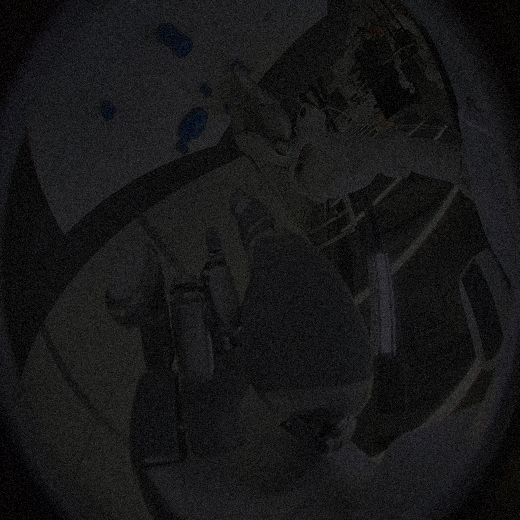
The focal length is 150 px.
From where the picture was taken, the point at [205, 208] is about 111.0 centimetres away.
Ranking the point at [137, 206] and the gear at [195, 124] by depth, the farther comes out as the point at [137, 206].
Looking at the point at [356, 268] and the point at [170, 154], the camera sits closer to the point at [170, 154].
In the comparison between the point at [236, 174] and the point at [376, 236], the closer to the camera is the point at [376, 236].
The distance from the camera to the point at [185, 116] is 19.5 centimetres.
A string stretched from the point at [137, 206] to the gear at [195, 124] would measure 22.5 centimetres.
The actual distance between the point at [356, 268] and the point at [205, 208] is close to 263.3 centimetres.
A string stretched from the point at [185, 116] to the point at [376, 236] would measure 81.4 centimetres.
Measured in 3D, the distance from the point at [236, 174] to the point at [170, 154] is 107.4 centimetres.
